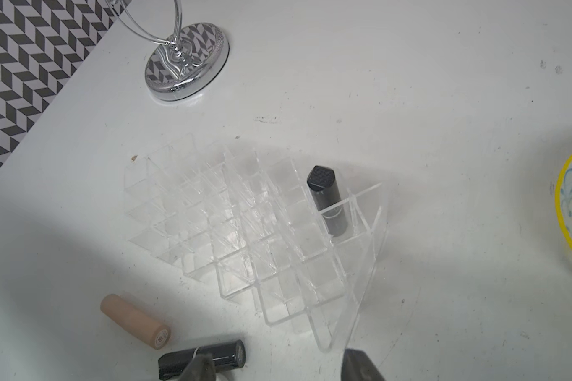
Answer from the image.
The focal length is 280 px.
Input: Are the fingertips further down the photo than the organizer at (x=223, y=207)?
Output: yes
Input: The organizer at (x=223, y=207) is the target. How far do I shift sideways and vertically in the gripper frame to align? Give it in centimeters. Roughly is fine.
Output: left: 5cm, down: 5cm
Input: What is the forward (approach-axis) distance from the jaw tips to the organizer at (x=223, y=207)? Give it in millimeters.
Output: 214mm
